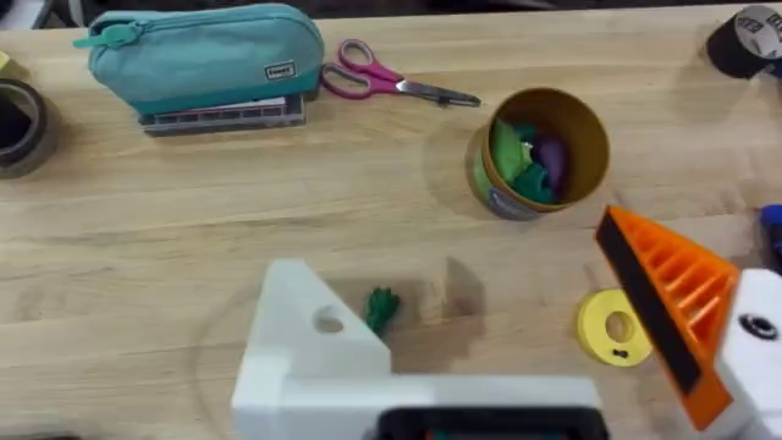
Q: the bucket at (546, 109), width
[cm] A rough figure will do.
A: Around 17 centimetres
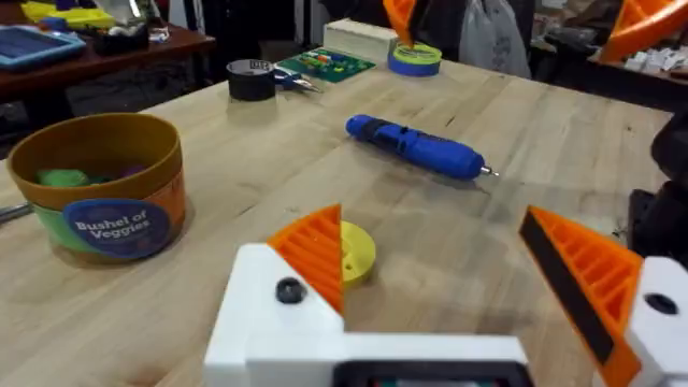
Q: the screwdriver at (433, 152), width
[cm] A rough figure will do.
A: Around 5 centimetres
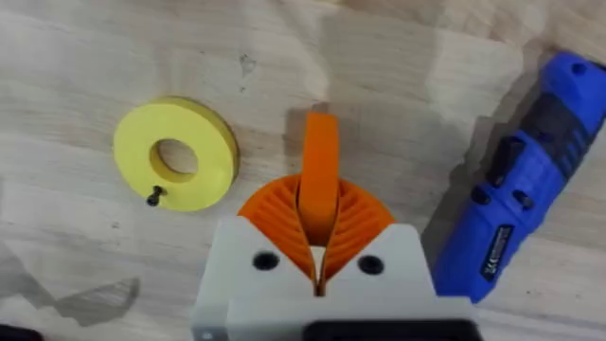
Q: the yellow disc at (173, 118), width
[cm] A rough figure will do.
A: Around 9 centimetres
